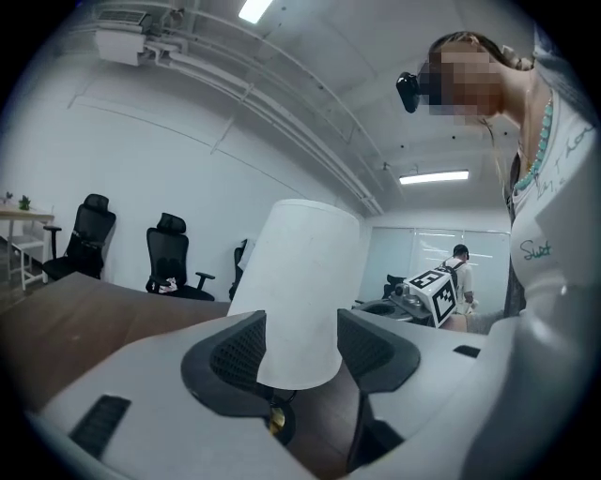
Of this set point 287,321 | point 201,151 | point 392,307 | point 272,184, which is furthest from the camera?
point 272,184

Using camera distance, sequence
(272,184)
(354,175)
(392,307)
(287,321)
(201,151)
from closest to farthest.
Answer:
(287,321)
(392,307)
(201,151)
(272,184)
(354,175)

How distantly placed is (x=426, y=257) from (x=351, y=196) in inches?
92.53

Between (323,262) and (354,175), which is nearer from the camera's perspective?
(323,262)

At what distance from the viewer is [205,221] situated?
1.550 meters

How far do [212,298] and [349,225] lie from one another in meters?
1.590

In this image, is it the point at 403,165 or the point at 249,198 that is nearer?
the point at 249,198

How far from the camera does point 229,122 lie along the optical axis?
1.566 m

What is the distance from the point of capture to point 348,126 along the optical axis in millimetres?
2284

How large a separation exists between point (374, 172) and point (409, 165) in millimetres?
899

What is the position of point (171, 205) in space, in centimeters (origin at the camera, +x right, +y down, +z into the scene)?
(-150.3, -41.8, 129.0)

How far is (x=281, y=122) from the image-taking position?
1.593 meters

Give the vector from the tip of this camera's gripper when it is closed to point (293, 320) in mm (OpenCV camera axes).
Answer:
(-14, 15, 3)

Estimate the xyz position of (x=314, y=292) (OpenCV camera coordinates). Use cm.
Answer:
(1.2, 4.4, 11.8)

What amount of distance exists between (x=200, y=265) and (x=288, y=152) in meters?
2.253

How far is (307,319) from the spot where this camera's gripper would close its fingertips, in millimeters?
15

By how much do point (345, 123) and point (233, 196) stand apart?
2525 millimetres

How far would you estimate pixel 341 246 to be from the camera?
13.2cm

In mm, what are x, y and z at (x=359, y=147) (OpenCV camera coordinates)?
(1321, -2123, 2722)

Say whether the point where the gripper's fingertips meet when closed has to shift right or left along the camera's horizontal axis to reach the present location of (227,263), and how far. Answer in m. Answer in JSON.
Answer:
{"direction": "left", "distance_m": 0.963}

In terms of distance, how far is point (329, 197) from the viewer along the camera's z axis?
294.8 centimetres

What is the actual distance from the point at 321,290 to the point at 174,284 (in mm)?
1722

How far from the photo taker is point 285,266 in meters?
0.123

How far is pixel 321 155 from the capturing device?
208.7 cm

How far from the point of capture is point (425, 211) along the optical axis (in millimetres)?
2753

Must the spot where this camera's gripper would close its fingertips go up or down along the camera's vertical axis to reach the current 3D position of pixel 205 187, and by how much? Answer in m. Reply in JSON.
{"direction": "up", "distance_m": 0.724}

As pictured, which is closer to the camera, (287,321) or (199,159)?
(287,321)
